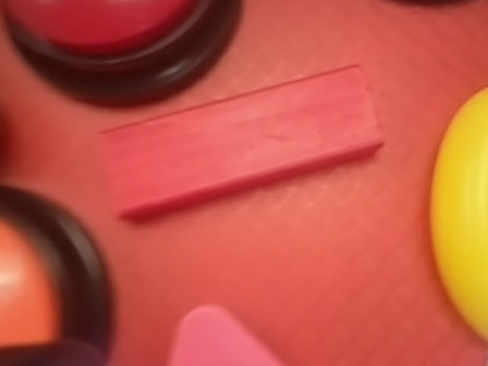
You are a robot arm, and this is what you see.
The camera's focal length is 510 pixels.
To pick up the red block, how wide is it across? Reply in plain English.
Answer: About 3.1 cm across.
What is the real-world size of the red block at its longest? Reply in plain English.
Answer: About 9.1 cm, I think.
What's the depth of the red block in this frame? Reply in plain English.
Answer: 16.7 cm, roughly.
